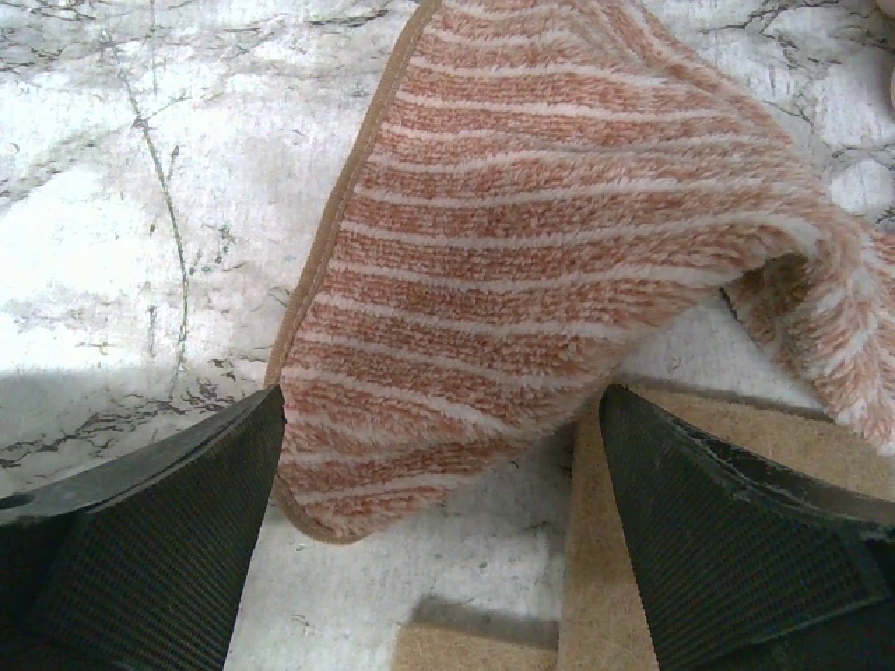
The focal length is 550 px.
What's the lateral misalignment of the fuzzy pink-and-brown striped cloth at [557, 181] relative to the jaws?
right: 1.4in
Give me the depth of the fuzzy pink-and-brown striped cloth.
6.1in
